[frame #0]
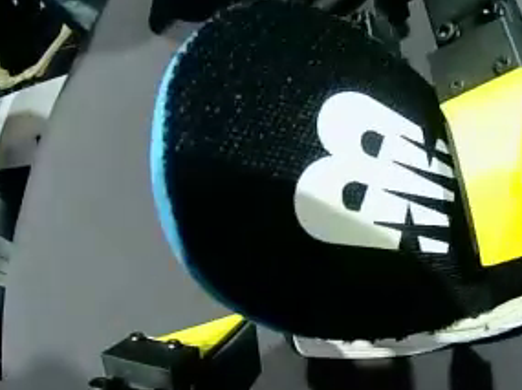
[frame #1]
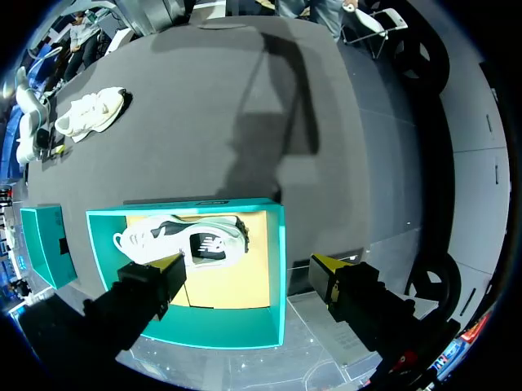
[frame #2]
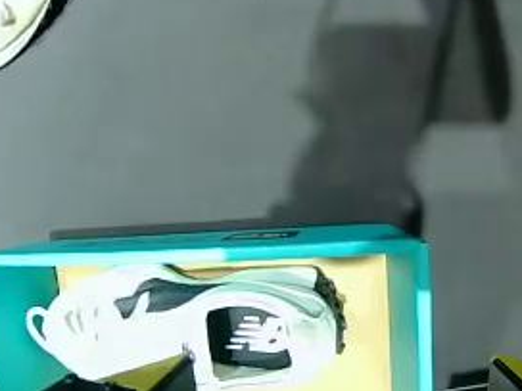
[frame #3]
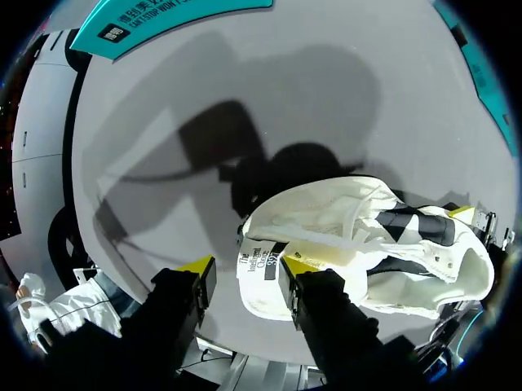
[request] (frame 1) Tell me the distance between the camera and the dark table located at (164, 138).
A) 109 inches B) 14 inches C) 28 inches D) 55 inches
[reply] B
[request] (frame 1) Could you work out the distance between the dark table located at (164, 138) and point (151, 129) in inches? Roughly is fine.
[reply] 2 inches
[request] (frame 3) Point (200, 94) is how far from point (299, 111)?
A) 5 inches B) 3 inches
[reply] A
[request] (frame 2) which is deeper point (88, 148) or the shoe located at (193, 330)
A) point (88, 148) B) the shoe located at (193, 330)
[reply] A
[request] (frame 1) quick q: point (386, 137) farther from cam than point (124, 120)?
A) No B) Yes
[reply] B
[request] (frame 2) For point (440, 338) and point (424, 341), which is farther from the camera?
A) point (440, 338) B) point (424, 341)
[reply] A
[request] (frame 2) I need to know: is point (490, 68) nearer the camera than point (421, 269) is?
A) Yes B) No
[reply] B
